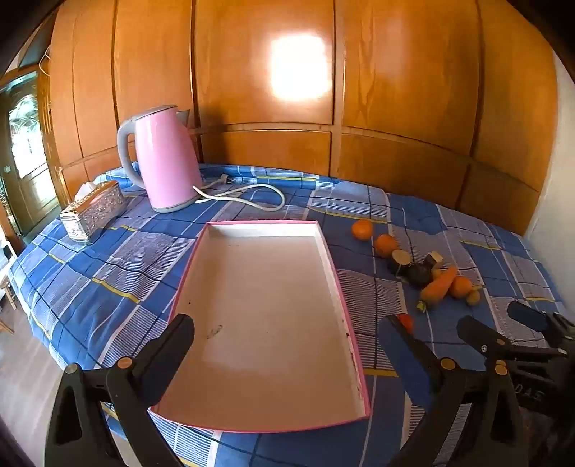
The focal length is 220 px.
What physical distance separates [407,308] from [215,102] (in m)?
0.640

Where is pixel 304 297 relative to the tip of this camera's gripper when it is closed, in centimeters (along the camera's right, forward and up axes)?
(2.4, 14.4, -2.6)

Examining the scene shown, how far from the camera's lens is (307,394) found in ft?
0.582

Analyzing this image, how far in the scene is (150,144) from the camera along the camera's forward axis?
0.367 meters

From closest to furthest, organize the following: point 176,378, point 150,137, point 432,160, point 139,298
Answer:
point 176,378 < point 139,298 < point 150,137 < point 432,160

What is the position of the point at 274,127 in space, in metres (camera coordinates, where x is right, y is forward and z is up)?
(-0.030, 0.508, 0.315)

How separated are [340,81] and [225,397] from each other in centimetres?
61.4

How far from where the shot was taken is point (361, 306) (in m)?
0.267

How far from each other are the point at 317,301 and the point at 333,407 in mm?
134

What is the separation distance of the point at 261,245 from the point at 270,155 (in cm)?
31.6

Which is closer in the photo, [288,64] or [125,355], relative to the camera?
[125,355]

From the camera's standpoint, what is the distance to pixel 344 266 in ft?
1.070

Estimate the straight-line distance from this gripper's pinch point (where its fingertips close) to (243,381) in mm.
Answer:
117

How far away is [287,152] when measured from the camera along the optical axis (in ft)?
1.768

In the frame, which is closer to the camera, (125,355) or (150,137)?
(125,355)

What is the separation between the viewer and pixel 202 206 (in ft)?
1.558

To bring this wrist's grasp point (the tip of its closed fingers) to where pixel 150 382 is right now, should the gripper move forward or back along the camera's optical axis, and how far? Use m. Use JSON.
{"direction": "back", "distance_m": 0.072}

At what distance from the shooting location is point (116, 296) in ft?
0.855

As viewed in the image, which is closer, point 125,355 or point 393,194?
point 125,355

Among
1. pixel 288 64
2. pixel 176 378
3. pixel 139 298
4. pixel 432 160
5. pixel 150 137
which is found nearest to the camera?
pixel 176 378

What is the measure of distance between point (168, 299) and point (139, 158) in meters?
0.344

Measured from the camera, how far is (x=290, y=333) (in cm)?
23.3

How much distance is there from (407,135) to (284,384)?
0.570 meters

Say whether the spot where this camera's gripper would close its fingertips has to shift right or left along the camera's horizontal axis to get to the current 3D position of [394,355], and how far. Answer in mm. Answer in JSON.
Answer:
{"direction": "right", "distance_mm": 49}

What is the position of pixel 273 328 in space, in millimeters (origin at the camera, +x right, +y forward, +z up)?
(-14, 237, -89)

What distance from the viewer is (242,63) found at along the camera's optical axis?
404 mm

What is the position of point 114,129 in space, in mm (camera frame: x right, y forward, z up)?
(-666, 564, 465)
